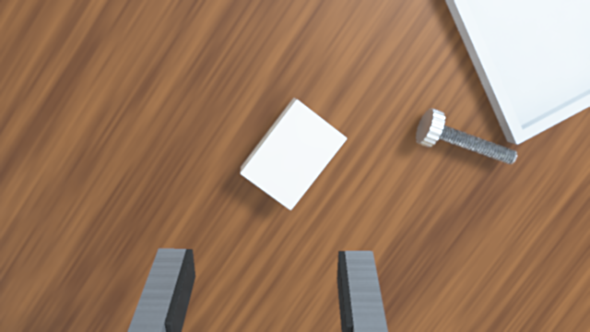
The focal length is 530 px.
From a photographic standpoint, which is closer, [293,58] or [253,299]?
[293,58]

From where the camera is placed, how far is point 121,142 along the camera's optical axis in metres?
0.269

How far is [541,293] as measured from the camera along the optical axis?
0.305 m

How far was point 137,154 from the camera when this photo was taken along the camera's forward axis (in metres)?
0.271

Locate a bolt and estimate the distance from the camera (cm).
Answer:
(460,138), 27.0 cm

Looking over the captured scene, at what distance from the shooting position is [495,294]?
11.92 inches

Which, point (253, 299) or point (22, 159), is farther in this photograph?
point (253, 299)

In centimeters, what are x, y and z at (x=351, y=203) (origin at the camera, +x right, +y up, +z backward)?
(3.1, -2.0, -28.6)

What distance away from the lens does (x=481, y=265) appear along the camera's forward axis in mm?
299

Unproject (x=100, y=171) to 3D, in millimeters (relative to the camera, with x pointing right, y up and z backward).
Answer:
(-100, -3, -271)

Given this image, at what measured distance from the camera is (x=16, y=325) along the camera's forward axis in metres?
0.283

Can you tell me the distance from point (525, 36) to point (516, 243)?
113mm

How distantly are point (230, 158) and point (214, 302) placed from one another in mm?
81

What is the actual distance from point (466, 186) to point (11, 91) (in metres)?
0.240

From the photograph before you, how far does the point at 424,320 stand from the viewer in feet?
0.992

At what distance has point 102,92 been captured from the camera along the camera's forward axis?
264 mm

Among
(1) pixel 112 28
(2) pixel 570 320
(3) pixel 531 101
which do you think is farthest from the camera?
(2) pixel 570 320

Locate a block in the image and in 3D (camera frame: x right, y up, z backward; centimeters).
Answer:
[292, 154], at (-0.1, 0.6, -26.0)

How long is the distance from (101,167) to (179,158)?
0.040 m
